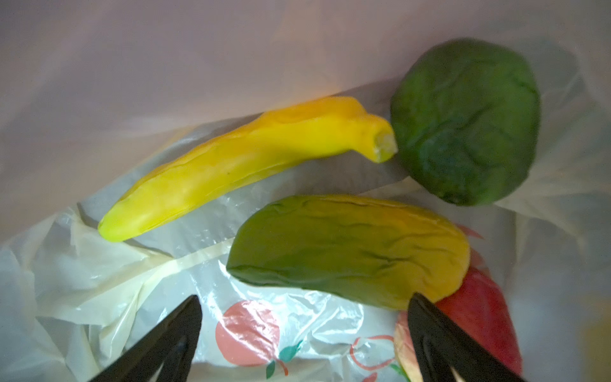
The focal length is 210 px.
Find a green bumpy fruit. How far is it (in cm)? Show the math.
Pixel: (366, 250)
Endpoints: (239, 228), (467, 268)
Size in the image = sqrt((467 - 239)**2 + (268 - 228)**2) = 231 px
Physical size ~ 12.4 cm
Distance from the camera = focal length * physical size / size in the image = 210 * 12.4 / 231 = 11.3 cm
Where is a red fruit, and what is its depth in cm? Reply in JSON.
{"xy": [476, 307], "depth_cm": 10.9}
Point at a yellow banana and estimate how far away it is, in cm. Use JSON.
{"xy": [323, 128], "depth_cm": 11.0}
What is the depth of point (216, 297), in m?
0.153
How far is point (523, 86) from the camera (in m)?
0.096
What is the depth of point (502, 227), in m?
0.142
